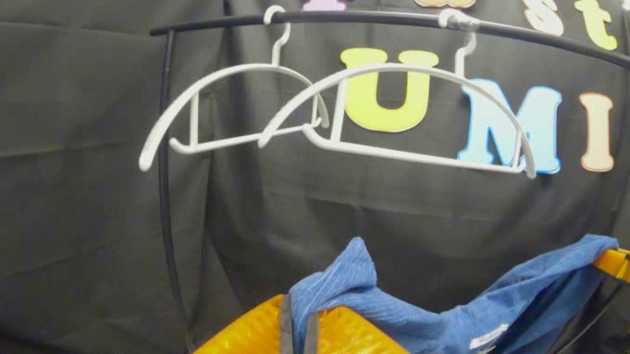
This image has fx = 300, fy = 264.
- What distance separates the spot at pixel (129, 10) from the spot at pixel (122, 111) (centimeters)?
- Estimated: 38.5 centimeters.
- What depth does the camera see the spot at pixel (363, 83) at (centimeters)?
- I'd estimate 91.3 centimeters.
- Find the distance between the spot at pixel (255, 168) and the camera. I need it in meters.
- About 1.064 meters.
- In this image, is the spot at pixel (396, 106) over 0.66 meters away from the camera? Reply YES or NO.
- YES
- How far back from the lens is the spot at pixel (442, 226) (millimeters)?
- 883 millimeters or so.
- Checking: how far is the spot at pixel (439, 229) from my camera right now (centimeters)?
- I'd estimate 88.8 centimeters.
